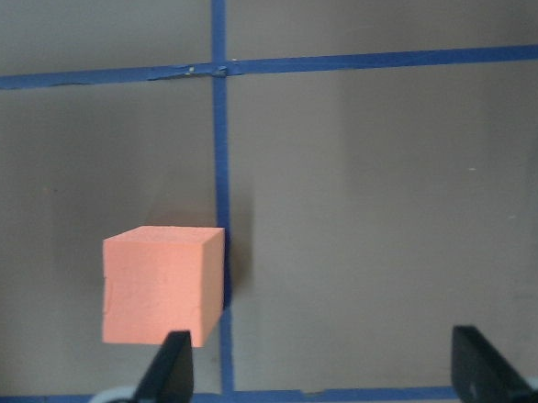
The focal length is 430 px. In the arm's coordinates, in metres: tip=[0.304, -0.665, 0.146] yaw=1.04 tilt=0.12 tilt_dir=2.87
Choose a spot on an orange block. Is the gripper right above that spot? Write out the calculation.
Orange block: at (162, 284)
Spot straight below the gripper: (312, 267)
Error right in the picture ≈ -0.089 m
Error up in the picture ≈ 0.002 m
Picture right, in the arm's axes = (cos(yaw), sin(yaw)) = (cos(1.04), sin(1.04)) = (0.506, 0.862)
Picture up, in the arm's axes = (-sin(yaw), cos(yaw)) = (-0.862, 0.506)
Move = error right · picture right + error up · picture up = -0.089 · (0.506, 0.862) + 0.002 · (-0.862, 0.506) = (-0.047, -0.076) m
New position = tip + move = (0.304, -0.665) + (-0.047, -0.076) = (0.257, -0.741) m
Distance to move = √((-0.047)² + (-0.076)²) = 0.089 m
Lined up (within 0.02 m)? 0.089 ≥ 0.02, so no
